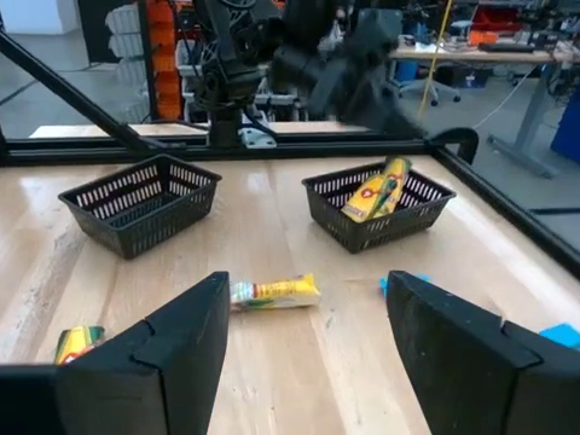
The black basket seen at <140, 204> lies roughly 446mm from the fingertips.
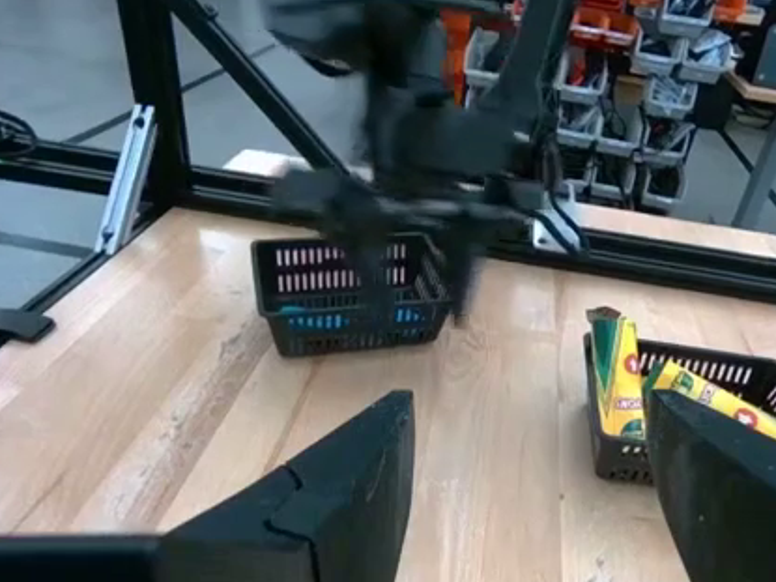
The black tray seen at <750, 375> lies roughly 419mm from the fingertips.
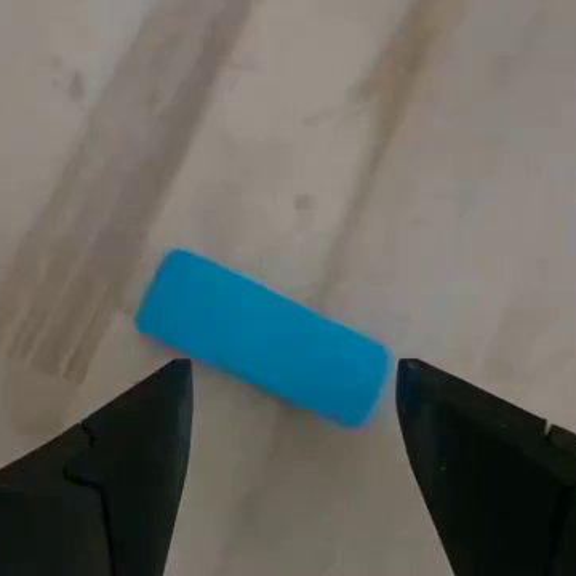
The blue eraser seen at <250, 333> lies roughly 18mm from the fingertips.
